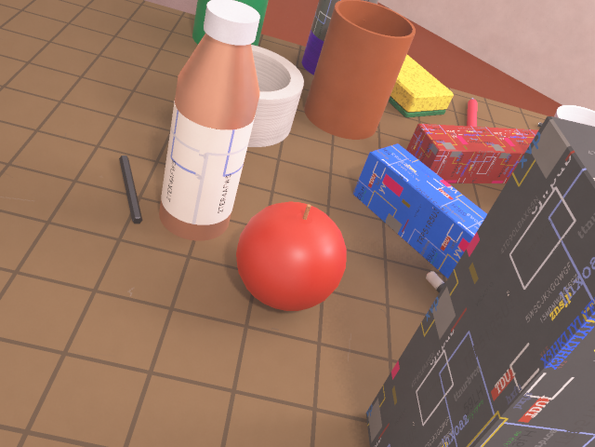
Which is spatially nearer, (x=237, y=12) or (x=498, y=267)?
(x=498, y=267)

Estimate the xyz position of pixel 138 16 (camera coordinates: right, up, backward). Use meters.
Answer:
(-0.175, 0.227, -0.645)

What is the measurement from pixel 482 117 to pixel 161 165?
15.50 inches

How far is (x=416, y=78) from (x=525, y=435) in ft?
1.613

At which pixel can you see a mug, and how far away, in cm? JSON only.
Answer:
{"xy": [357, 68], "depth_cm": 51.7}

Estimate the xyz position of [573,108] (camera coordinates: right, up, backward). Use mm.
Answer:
(247, 103, -525)

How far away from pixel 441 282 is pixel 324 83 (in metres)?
0.221

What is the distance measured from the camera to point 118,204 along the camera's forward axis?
0.414 metres

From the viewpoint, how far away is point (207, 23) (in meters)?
0.324

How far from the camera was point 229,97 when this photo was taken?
339 mm

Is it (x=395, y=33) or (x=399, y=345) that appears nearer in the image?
(x=399, y=345)

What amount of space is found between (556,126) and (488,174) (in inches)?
14.36

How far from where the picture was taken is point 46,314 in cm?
33.2

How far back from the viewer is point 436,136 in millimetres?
532

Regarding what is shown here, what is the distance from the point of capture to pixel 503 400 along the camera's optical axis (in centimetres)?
20.6

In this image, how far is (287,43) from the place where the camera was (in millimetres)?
693

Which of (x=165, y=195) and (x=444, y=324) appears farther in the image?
(x=165, y=195)

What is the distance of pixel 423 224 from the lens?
44.8cm
